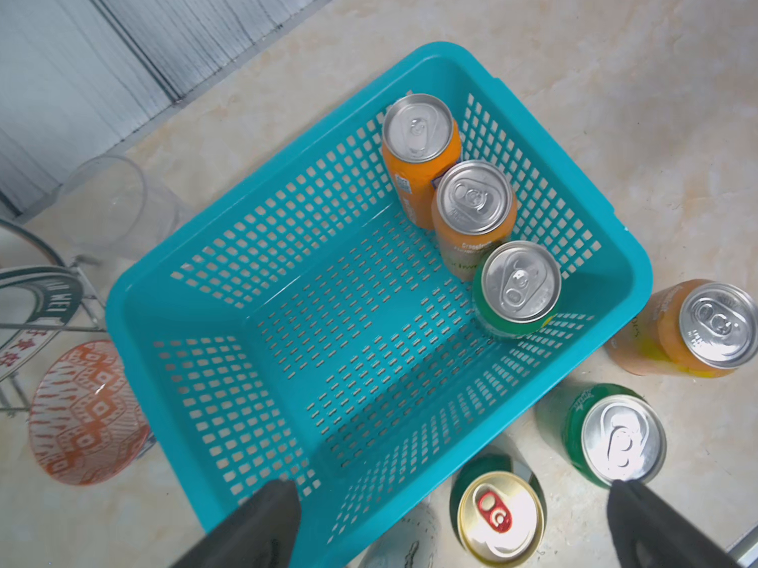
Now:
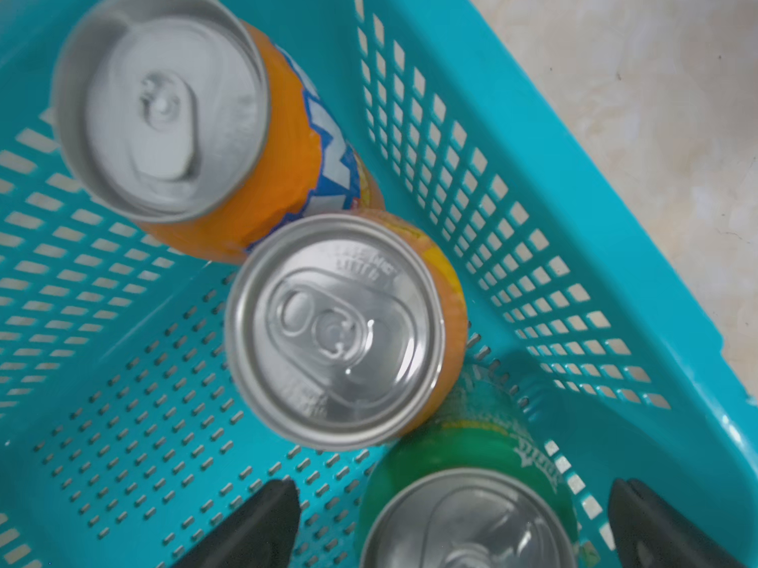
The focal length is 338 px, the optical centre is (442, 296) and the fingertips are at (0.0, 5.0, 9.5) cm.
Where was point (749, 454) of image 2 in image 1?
[625, 249]
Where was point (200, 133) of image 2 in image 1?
[429, 136]
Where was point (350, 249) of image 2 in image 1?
[478, 172]
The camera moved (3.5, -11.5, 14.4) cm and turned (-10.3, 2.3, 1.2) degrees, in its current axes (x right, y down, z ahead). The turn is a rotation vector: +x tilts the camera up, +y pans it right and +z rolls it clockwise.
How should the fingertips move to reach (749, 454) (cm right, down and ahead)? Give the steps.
In image 1: (625, 249)
Lens distortion: small
Corrected for the turn = (625, 249) rotated by (10.3, -2.3, -1.2) degrees = (614, 183)
Disparity in y = 183 - 454 = -271 px
Pixels from centre = 183 - 296 = -113 px
Depth = (focal length * move down - pixels from centre * move ahead) / disparity = (338 * (-11.5) - (-113) * 14.4) / (-271) = (-3887 - (-1627.2)) / (-271) = -2259.8 / (-271) = 8.3 cm
Right of the camera ~ 7.6 cm
Down from the camera ~ 3.6 cm
From the fingertips = (right, down, depth) - fingertips = (7.6, 3.6, 8.3) - (0.0, 5.0, 9.5) = (7.6, -1.4, -1.2) cm
Between the fingers? no
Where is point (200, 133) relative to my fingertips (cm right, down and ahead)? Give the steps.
In image 1: (429, 136)
Lens distortion: small
Corrected for the turn = (429, 136) rotated by (10.3, -2.3, -1.2) degrees = (409, 54)
Disparity in x = 409 - 200 = 209 px
Pixels from centre = 409 - 442 = -33 px
Depth = (focal length * move right - pixels from centre * move ahead) / disparity = (338 * 3.5 - (-33) * 14.4) / 209 = (1183 - (-475.2)) / 209 = 1658.2 / 209 = 7.9 cm
Right of the camera ~ -5.7 cm
Down from the camera ~ -3.6 cm
From the fingertips = (right, down, depth) - fingertips = (-5.7, -3.6, 7.9) - (0.0, 5.0, 9.5) = (-5.7, -8.6, -1.6) cm
Between the fingers? no
